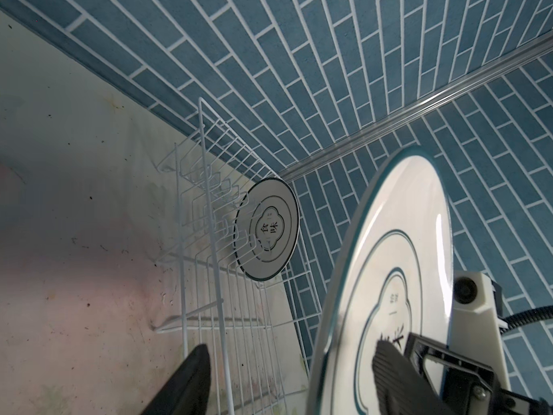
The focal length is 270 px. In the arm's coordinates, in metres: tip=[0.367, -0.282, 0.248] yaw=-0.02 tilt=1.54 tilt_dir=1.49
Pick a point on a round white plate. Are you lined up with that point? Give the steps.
Round white plate: at (268, 214)
Going straight down, the gripper lands at: (289, 354)
Error right in the picture ≈ 0.154 m (measured parallel to the ground, though from here the point appears left of the landing spot)
Error up in the picture ≈ 0.370 m
Picture right, in the arm's axes = (cos(yaw), sin(yaw)) = (cos(-0.02), sin(-0.02)) = (1.000, -0.020)
Picture up, in the arm's axes = (-sin(yaw), cos(yaw)) = (0.020, 1.000)
Move = error right × picture right + error up × picture up = 0.154 × (1.000, -0.020) + 0.370 × (0.020, 1.000) = (0.161, 0.367) m
New position = tip + move = (0.367, -0.282) + (0.161, 0.367) = (0.528, 0.085) m
Distance to move = √(0.161² + 0.367²) = 0.401 m
Lined up (within 0.02 m)? 0.401 ≥ 0.02, so no
